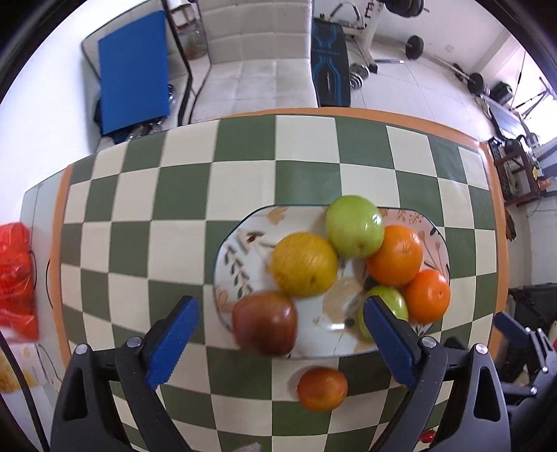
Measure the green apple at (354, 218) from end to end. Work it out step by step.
Real size: about 5.7 cm
Opposite edges: (353, 194), (356, 259)
Size in pixels = sqrt((356 - 353)^2 + (259 - 194)^2) = 65 px
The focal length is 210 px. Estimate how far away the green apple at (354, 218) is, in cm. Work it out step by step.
Depth = focal length * real size / size in pixels = 210 * 5.7 / 65 = 18.4 cm
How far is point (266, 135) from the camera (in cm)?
25.6
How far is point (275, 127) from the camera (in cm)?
25.7
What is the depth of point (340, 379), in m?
0.18
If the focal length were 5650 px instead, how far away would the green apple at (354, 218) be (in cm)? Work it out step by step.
Depth = focal length * real size / size in pixels = 5650 * 5.7 / 65 = 495.5 cm
